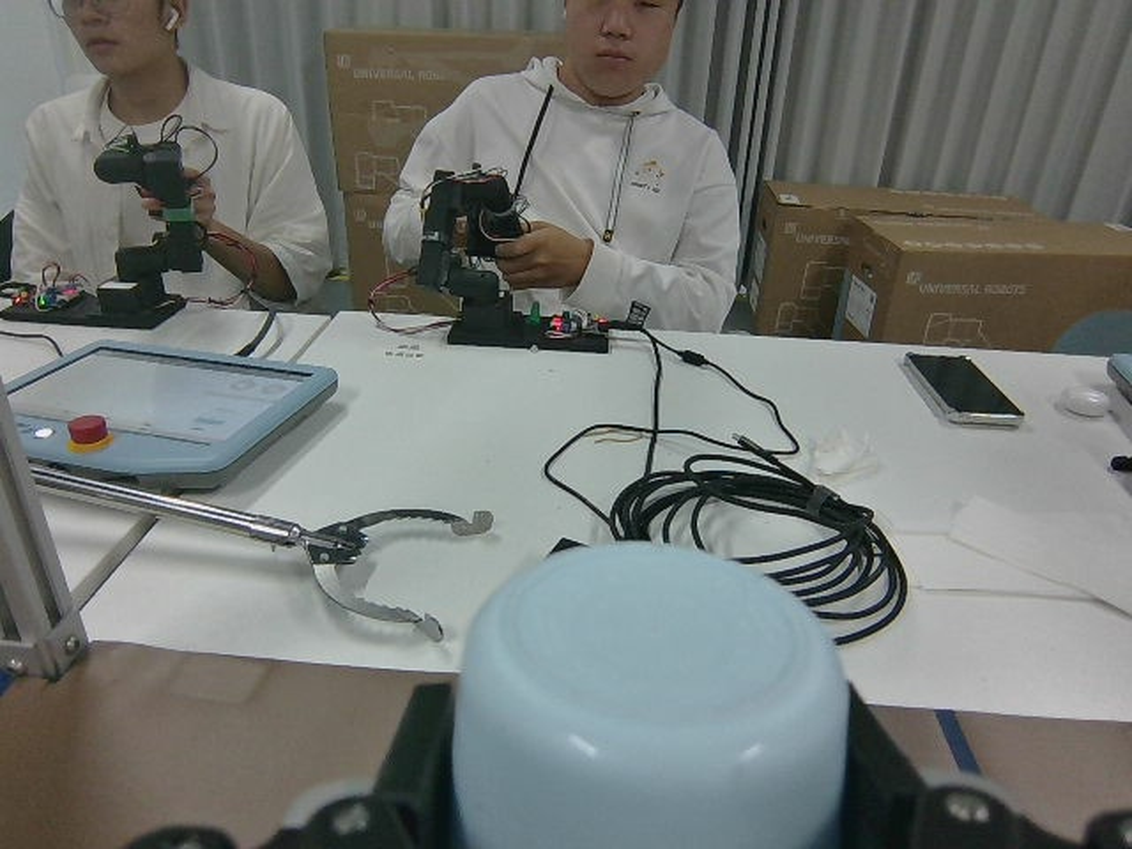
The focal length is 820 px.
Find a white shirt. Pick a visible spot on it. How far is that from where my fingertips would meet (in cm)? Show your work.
Where the fingertips would meet: at (630, 720), depth: about 16.0 cm
White shirt: at (669, 257), depth: about 131.8 cm
Ahead = object depth - fingertip depth = 131.8 - 16.0 = 115.8 cm
Right of the fingertips: about 14.8 cm
Down from the fingertips: about -32.6 cm
Total distance = sqrt(ahead^2 + right^2 + down^2) = sqrt(115.8^2 + 14.8^2 + (-32.6)^2) = 121.2 cm
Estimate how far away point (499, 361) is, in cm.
96.4
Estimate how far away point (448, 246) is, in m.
1.007
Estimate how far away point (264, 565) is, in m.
0.625
